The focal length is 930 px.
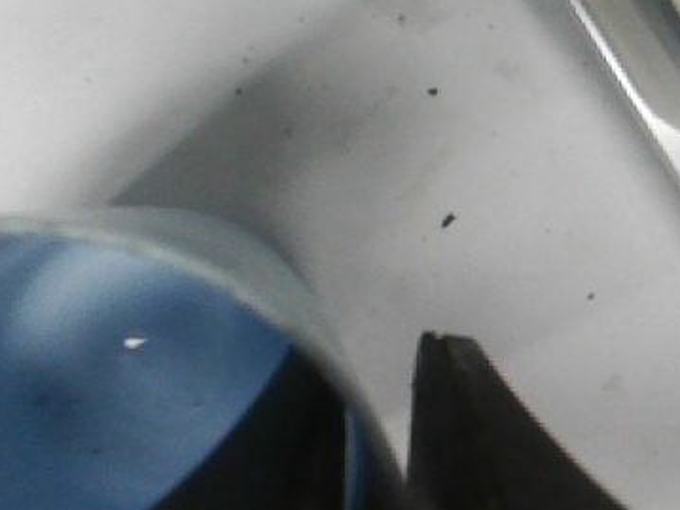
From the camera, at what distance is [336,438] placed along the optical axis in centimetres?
9.9

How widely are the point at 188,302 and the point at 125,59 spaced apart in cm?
4.6

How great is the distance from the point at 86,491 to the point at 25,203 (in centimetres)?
5.3

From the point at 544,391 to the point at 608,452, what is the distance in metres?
0.02

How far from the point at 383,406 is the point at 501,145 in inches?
2.02

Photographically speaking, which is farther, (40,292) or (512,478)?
(40,292)

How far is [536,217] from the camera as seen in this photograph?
0.16 meters

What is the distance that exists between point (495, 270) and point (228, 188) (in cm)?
4.9

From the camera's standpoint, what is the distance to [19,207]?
164 mm

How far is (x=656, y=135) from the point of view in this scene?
0.14 m

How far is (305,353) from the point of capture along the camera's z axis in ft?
0.41

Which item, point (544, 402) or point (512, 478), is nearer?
point (512, 478)

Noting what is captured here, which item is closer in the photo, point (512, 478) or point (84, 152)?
point (512, 478)

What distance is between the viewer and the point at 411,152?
159 millimetres

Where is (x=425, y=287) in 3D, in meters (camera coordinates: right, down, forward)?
(0.015, 0.006, 0.164)

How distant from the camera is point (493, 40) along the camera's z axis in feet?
0.51

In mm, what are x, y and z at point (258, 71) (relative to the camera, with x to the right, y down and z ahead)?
(-14, -31, 158)

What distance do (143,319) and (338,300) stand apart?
38 mm

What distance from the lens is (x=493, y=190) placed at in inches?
6.29

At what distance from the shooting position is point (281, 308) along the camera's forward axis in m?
0.15

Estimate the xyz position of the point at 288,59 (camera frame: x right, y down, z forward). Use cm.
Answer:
(-0.9, -3.3, 15.7)
